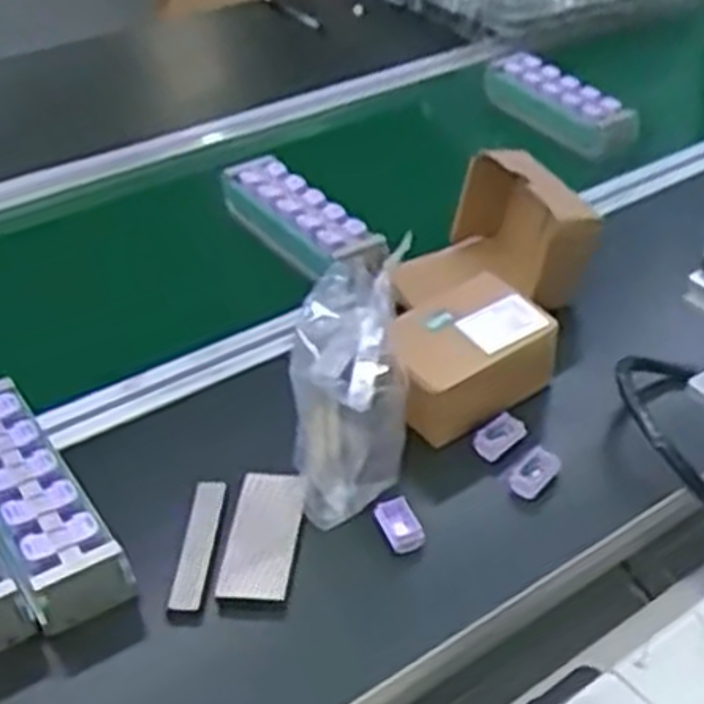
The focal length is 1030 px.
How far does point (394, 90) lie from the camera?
121.4 centimetres

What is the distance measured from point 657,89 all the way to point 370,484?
1.045 m

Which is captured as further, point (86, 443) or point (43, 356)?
point (43, 356)

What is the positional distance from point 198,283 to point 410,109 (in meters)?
0.329

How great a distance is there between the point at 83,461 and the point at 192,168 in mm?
428

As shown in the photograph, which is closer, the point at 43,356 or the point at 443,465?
the point at 443,465

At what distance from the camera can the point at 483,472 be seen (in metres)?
0.720

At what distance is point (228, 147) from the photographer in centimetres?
110.0

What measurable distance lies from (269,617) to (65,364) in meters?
0.487

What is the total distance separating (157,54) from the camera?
131.9 cm

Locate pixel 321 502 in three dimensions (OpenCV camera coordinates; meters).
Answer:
(-0.019, 0.102, 0.691)

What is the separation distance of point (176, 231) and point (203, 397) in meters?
0.304

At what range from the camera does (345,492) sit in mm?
691

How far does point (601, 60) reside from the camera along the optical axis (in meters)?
1.461

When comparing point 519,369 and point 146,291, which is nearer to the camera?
point 519,369

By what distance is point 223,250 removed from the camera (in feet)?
3.470

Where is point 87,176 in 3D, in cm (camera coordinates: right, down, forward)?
(-25.9, -17.2, 107.1)

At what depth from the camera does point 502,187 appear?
2.972ft

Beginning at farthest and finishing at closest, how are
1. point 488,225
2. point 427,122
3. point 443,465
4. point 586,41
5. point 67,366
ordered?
point 586,41 → point 427,122 → point 67,366 → point 488,225 → point 443,465

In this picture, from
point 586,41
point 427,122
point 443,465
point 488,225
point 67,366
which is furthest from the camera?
point 586,41

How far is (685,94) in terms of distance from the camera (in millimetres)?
1523

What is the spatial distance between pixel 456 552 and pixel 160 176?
0.558m

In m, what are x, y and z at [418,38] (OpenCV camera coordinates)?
(0.091, -0.408, 1.382)
